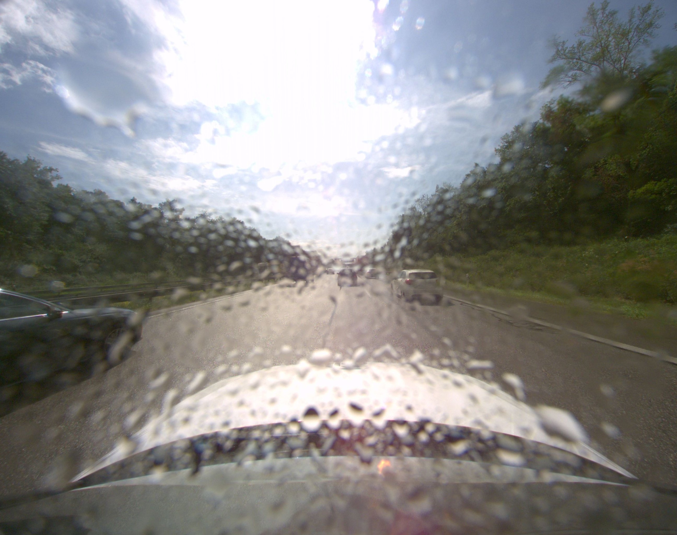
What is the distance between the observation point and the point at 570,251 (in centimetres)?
1610

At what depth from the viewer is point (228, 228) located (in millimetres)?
76994

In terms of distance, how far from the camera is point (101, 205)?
44047mm

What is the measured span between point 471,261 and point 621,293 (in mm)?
15878

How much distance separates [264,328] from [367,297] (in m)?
7.30

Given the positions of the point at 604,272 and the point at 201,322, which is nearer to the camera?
the point at 201,322

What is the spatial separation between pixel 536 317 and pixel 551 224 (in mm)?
20405

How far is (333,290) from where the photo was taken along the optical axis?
17359mm

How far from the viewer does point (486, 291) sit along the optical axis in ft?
49.5

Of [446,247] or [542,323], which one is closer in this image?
[542,323]

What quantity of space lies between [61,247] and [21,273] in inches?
637

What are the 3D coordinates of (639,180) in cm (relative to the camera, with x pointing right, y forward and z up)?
(1929, 1649, 551)

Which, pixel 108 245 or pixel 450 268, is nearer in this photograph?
pixel 450 268

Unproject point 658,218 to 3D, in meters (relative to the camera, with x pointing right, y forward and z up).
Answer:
(20.55, 16.50, 3.07)

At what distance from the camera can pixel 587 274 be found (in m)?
12.0

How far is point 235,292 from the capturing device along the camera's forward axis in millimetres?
16597

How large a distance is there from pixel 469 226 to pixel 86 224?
58.6 metres

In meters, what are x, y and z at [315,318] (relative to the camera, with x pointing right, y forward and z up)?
(-0.86, 7.79, -1.58)

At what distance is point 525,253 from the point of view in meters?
19.6

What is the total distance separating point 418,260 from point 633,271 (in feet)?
137

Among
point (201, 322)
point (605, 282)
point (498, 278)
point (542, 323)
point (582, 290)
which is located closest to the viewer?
point (542, 323)

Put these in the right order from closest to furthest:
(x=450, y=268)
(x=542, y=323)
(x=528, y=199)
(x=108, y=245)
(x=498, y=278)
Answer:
1. (x=542, y=323)
2. (x=498, y=278)
3. (x=528, y=199)
4. (x=450, y=268)
5. (x=108, y=245)

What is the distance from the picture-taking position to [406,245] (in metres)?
63.9
